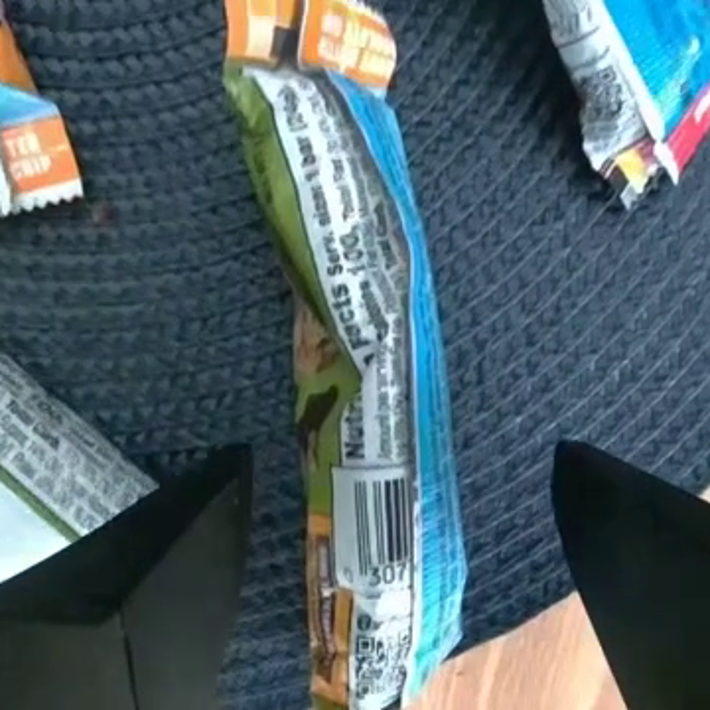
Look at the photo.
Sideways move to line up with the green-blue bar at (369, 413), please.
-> 0.7 centimetres left.
